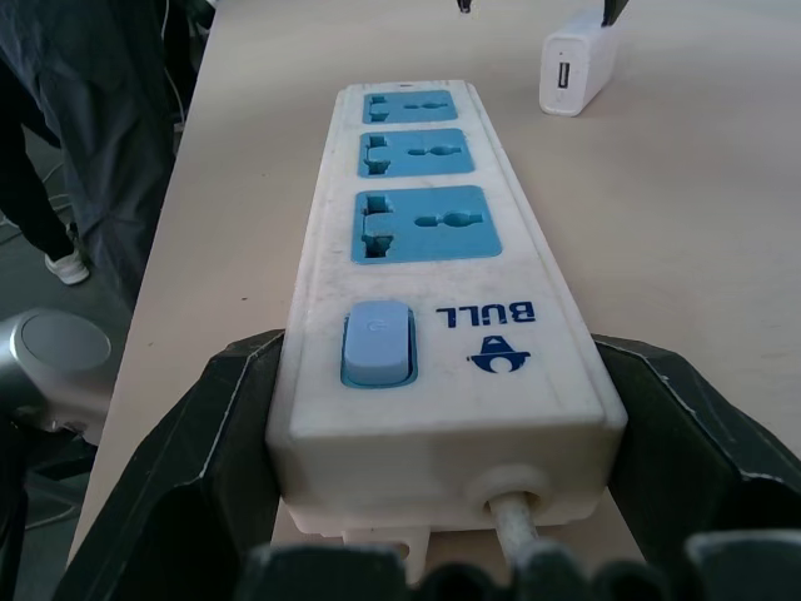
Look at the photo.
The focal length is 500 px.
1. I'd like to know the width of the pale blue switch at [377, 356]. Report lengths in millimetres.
roughly 11 millimetres
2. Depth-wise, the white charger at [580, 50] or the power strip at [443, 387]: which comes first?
The power strip is nearer.
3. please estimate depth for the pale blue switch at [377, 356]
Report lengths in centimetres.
Somewhere near 7.8 centimetres.
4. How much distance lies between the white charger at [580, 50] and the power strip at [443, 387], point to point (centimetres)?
They're about 18.5 centimetres apart.
